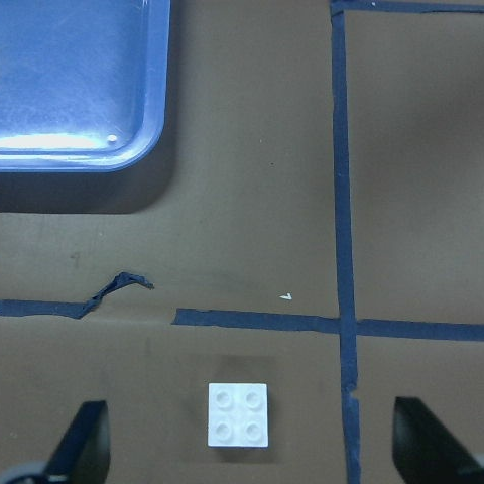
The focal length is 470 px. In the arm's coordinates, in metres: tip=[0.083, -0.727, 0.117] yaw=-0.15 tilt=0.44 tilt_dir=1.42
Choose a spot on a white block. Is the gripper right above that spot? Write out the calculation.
White block: at (237, 405)
Where the gripper would land: (238, 413)
Error right in the picture ≈ 0.000 m
Error up in the picture ≈ 0.003 m
Picture right, in the arm's axes = (cos(yaw), sin(yaw)) = (cos(-0.15), sin(-0.15)) = (0.989, -0.149)
Picture up, in the arm's axes = (-sin(yaw), cos(yaw)) = (0.149, 0.989)
Move = error right · picture right + error up · picture up = 0.000 · (0.989, -0.149) + 0.003 · (0.149, 0.989) = (0.000, 0.003) m
Goal = tip + move = (0.083, -0.727) + (0.000, 0.003) = (0.083, -0.724) m
Distance to move = √(0.000² + 0.003²) = 0.003 m
Lined up (within 0.02 m)? 0.003 < 0.02, so yes
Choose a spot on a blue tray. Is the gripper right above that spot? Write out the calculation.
Blue tray: at (4, 85)
Where the gripper would land: (238, 413)
Error right in the picture ≈ -0.162 m
Error up in the picture ≈ 0.224 m
Picture right, in the arm's axes = (cos(yaw), sin(yaw)) = (cos(-0.15), sin(-0.15)) = (0.989, -0.149)
Picture up, in the arm's axes = (-sin(yaw), cos(yaw)) = (0.149, 0.989)
Move = error right · picture right + error up · picture up = -0.162 · (0.989, -0.149) + 0.224 · (0.149, 0.989) = (-0.127, 0.246) m
Goal = tip + move = (0.083, -0.727) + (-0.127, 0.246) = (-0.044, -0.481) m
Distance to move = √((-0.127)² + 0.246²) = 0.277 m
Lined up (within 0.02 m)? 0.277 ≥ 0.02, so no
